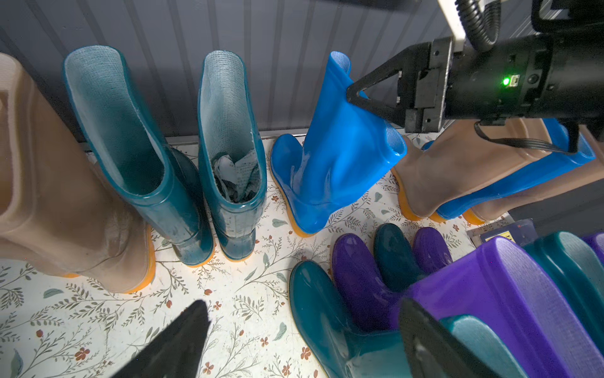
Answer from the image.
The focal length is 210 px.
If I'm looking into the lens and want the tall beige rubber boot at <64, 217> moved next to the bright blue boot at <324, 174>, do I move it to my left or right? Left.
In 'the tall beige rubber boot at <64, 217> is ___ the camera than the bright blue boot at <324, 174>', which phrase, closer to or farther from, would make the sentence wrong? Farther from.
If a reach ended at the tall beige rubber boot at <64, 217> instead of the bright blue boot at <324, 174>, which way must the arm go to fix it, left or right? Right.
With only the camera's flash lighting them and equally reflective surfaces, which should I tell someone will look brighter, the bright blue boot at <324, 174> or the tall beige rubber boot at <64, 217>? The tall beige rubber boot.
